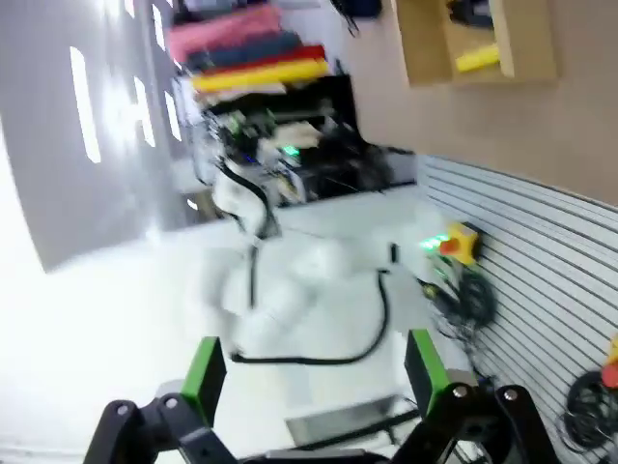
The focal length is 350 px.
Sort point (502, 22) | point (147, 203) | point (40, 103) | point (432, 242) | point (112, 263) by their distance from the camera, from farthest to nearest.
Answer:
1. point (147, 203)
2. point (40, 103)
3. point (112, 263)
4. point (432, 242)
5. point (502, 22)

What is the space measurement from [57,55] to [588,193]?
11.211ft

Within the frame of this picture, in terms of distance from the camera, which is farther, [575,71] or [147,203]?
[147,203]

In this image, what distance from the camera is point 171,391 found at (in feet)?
0.334

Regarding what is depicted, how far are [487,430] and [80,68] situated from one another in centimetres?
381.5

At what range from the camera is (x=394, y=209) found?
46.11 inches

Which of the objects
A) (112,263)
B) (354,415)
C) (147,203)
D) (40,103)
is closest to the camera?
(354,415)

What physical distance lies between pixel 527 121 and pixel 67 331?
7.551ft

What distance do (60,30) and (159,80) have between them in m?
3.264

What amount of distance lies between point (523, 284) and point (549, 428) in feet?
1.135

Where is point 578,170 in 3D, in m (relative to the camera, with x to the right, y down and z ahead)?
(0.316, -0.080, 0.318)

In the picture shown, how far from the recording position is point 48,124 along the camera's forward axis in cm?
203.0

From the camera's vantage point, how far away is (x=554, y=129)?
0.339 m

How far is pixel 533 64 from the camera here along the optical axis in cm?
29.1

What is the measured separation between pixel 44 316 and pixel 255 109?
179.7cm

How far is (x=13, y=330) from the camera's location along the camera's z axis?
164.9 cm

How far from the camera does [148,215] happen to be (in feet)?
13.953

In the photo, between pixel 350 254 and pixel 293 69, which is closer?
pixel 350 254

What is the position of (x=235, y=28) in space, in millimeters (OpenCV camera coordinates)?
(-433, -1230, 1757)

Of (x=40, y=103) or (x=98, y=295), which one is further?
(x=40, y=103)

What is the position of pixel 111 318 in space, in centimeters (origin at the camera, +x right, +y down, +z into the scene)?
(-111.0, 44.6, 171.3)

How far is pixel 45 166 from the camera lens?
6.467 ft

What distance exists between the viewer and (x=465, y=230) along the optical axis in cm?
76.8
